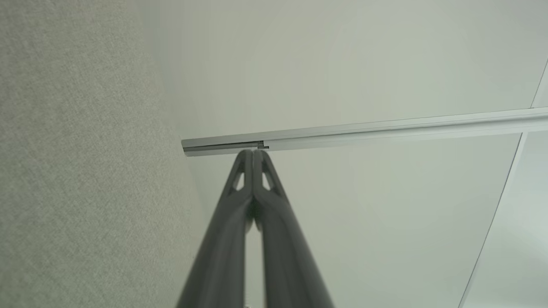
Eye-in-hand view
Let me check the distance from point x=94, y=163 to point x=144, y=302. Answer in mm.

161

In terms of distance to the camera, which is greater: point x=328, y=121 or point x=453, y=223?

point x=453, y=223

Depth of point x=144, y=302 from the viewer? Answer in mm.

263

Point x=376, y=148 nearer to the lens than point x=94, y=163? True or false?

false

Tell me the distance from the viewpoint to point x=400, y=168. Answer in mm.

793

What's the depth of point x=532, y=39 in this frame? Answer in mm.

625

